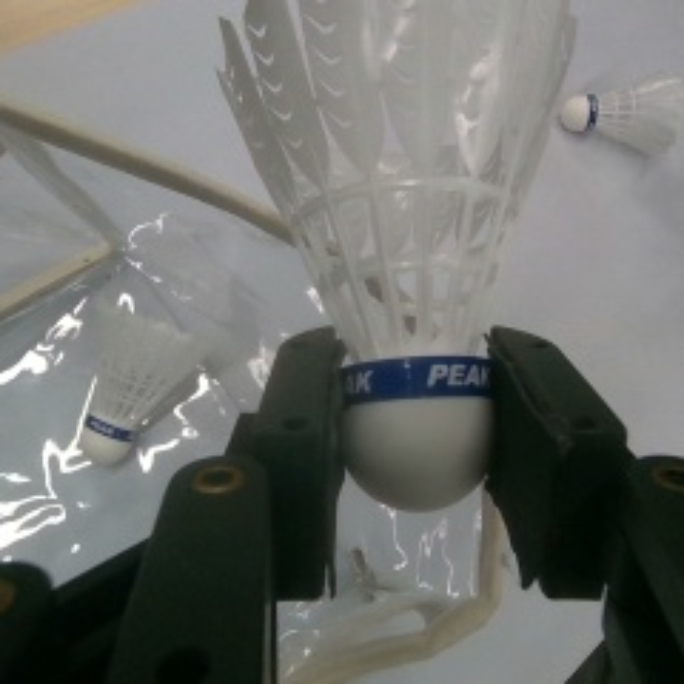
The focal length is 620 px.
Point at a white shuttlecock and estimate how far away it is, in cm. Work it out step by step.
Pixel: (631, 115)
Edges: (593, 94), (680, 121)
Apparent size = sqrt((680 - 593)**2 + (121 - 94)**2) = 91 px
Actual size ~ 6.4 cm
Distance from the camera = focal length * actual size / apparent size = 620 * 6.4 / 91 = 43.6 cm
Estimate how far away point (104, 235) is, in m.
0.348
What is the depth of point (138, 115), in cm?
38.0
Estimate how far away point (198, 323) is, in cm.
35.6
